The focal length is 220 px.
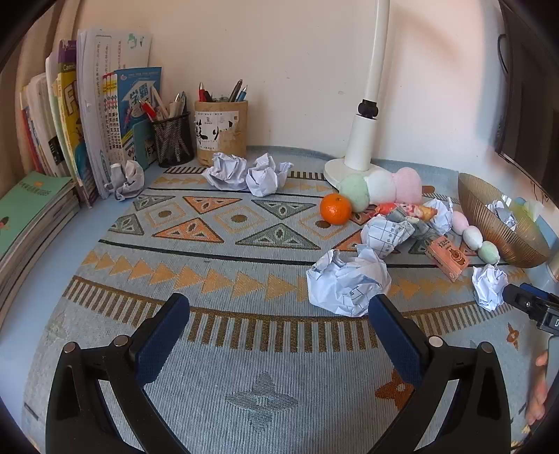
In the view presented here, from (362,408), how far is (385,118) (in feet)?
1.57

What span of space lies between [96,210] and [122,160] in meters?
0.10

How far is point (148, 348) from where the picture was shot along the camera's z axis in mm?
60

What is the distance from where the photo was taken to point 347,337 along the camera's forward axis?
0.14 m

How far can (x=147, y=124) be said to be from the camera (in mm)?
330

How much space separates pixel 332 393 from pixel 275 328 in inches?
2.56

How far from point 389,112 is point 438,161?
18.9 cm

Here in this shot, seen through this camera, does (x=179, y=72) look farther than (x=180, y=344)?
Yes

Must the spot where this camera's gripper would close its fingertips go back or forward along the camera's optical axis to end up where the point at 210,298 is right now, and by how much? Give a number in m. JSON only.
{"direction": "forward", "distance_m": 0.035}

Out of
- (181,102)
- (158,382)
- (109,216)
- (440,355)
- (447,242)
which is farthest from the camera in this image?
(181,102)

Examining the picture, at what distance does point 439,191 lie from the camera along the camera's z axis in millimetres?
385

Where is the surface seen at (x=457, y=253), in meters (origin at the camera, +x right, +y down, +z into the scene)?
(0.225, 0.024, 0.197)

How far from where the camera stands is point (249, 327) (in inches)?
5.87

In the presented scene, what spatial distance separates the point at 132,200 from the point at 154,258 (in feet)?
0.49

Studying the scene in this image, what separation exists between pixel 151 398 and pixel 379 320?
15.0 centimetres

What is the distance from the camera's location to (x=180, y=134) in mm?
353

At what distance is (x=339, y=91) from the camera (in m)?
0.34

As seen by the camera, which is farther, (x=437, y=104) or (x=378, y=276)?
(x=437, y=104)

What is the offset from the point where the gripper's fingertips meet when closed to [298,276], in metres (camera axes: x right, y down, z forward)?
(0.019, 0.004, 0.061)

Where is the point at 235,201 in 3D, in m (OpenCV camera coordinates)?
(-0.055, -0.043, 0.281)

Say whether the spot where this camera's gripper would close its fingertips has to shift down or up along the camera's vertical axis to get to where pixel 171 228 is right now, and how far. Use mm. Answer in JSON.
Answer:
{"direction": "up", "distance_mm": 41}

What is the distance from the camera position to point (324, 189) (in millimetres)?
324

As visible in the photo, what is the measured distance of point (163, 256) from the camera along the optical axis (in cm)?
19.6

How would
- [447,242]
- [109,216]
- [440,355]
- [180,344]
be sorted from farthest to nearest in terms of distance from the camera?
[109,216] → [447,242] → [180,344] → [440,355]

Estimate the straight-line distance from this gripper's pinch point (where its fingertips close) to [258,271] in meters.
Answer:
0.06

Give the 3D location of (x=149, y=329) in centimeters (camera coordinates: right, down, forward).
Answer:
(-5.1, 3.8, 6.8)

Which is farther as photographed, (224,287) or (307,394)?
(224,287)
